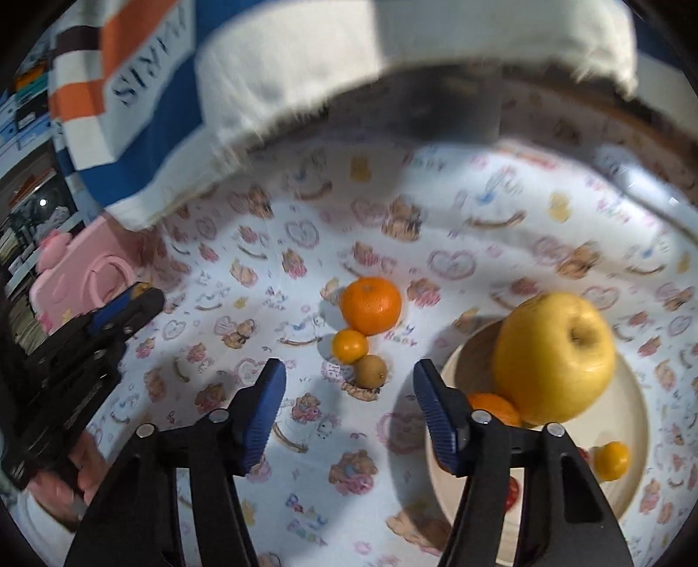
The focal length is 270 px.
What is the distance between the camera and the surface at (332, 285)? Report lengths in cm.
26.5 cm
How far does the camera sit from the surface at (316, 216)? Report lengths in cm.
21.5 cm
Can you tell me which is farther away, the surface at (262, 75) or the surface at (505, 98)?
the surface at (505, 98)
